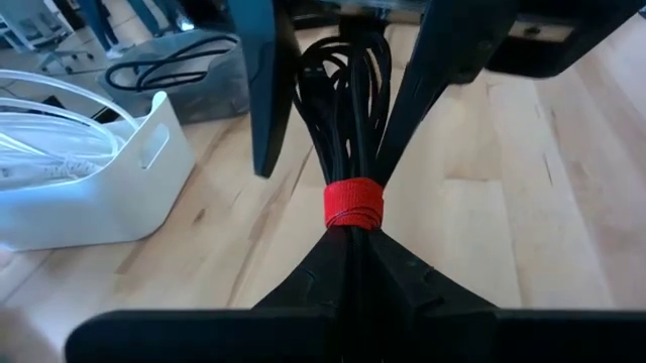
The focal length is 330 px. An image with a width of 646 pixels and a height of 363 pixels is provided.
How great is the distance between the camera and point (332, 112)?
0.13 metres

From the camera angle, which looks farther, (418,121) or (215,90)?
(215,90)

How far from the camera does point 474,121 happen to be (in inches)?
13.08

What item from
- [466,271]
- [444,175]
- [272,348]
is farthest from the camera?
[444,175]

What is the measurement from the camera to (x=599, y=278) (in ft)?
0.65

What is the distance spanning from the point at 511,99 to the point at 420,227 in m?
0.20

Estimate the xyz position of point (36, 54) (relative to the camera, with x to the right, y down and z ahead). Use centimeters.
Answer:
(-329.8, -148.5, 369.2)

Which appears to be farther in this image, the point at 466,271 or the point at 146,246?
the point at 146,246

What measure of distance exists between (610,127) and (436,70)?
0.28m

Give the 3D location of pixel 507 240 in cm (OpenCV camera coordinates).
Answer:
(12.7, 3.9, 22.7)

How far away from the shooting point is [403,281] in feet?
0.23

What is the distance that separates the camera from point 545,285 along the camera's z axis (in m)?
0.20

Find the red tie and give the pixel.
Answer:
[353,205]

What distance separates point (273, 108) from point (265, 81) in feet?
0.04

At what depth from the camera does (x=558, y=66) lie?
0.13 m

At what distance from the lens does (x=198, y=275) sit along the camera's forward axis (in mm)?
254

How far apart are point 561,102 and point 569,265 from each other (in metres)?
0.20

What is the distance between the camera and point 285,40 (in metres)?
0.13
